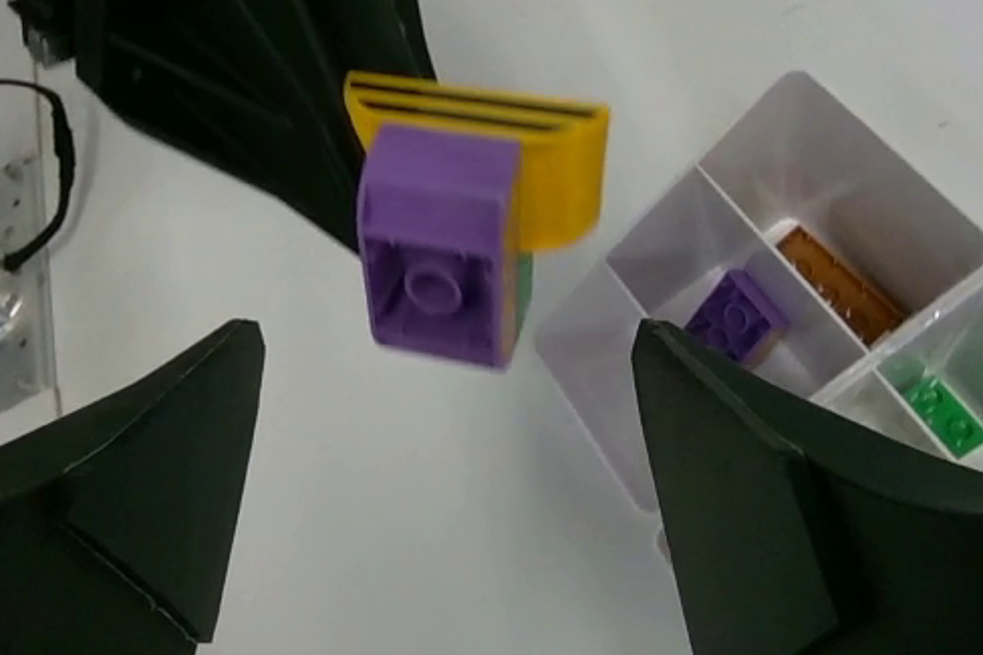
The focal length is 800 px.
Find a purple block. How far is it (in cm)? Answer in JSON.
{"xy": [436, 194], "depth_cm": 16.0}
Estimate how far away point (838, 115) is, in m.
0.28
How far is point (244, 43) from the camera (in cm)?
17.4
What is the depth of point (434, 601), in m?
0.39
